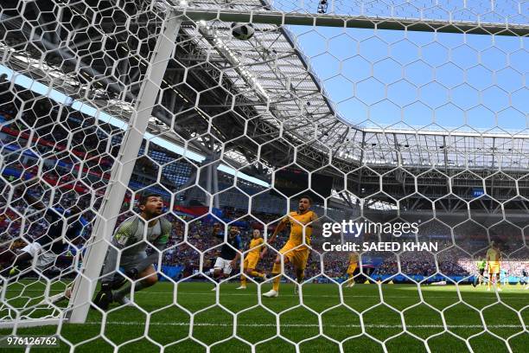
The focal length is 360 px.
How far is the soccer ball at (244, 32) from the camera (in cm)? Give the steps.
Endpoints: (231, 31), (254, 31)
True size ≈ 13.8 cm
Apparent size = 254 - 231 = 23 px
Depth = focal length · true size / apparent size = 360 · 13.8 / 23 = 216.0 cm
